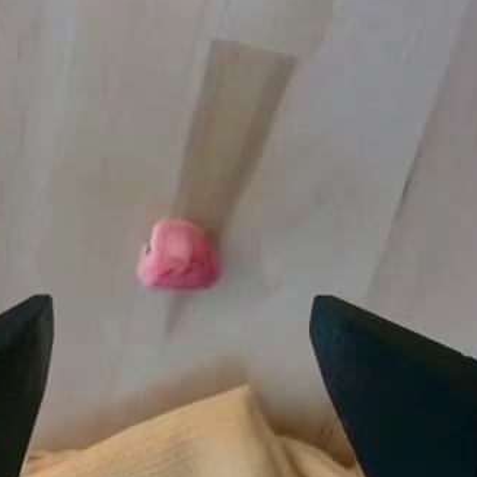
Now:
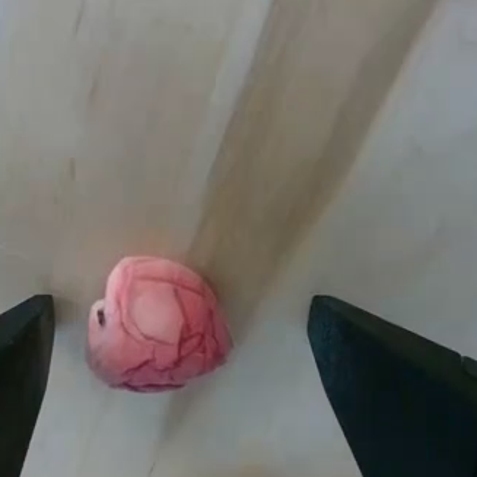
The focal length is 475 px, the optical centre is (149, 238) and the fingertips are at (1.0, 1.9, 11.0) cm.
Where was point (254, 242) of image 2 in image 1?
[213, 203]
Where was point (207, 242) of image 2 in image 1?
[184, 202]
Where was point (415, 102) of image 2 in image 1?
[293, 115]
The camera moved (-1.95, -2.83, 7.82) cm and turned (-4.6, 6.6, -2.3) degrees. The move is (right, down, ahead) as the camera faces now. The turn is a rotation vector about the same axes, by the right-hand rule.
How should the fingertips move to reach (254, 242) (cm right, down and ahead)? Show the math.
Match in image 1: (213, 203)
Lens distortion: small
Corrected for the turn = (213, 203) rotated by (4.6, -6.6, 2.3) degrees = (160, 166)
Parallax in x = 160 − 254 = -94 px
Pixels from centre = 160 − 149 = 11 px
Depth = (focal length × move right − pixels from centre × move ahead) / parallax = (475 × (-1.95) − 11 × 7.82) / (-94) = (-926.25 − 86.02) / (-94) = -1012.27 / (-94) = 10.8 cm
Right of the camera = (x − centre x) × depth / focal length = (254 − 149) × 10.8 / 475 = 2.4 cm
Down from the camera = (y − centre y) × depth / focal length = (242 − 238) × 10.8 / 475 = 0.1 cm
From the fingertips = (right, down, depth) − fingertips = (2.4, 0.1, 10.8) − (1.0, 1.9, 11.0) = (1.4, -1.8, -0.2) cm
If I closed now, would that point be between the fingertips? maybe
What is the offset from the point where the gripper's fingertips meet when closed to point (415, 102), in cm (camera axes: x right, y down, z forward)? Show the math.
Match in image 1: (293, 115)
Lens distortion: small
Corrected for the turn = (293, 115) rotated by (4.6, -6.6, 2.3) degrees = (243, 82)
Parallax in x = 243 − 415 = -172 px
Pixels from centre = 243 − 149 = 94 px
Depth = (focal length × move right − pixels from centre × move ahead) / parallax = (475 × (-1.95) − 94 × 7.82) / (-172) = (-926.25 − 735.08) / (-172) = -1661.33 / (-172) = 9.7 cm
Right of the camera = (x − centre x) × depth / focal length = (415 − 149) × 9.7 / 475 = 5.4 cm
Down from the camera = (y − centre y) × depth / focal length = (102 − 238) × 9.7 / 475 = -2.8 cm
From the fingertips = (right, down, depth) − fingertips = (5.4, -2.8, 9.7) − (1.0, 1.9, 11.0) = (4.4, -4.7, -1.3) cm
If I closed now, would that point be between the fingertips? no
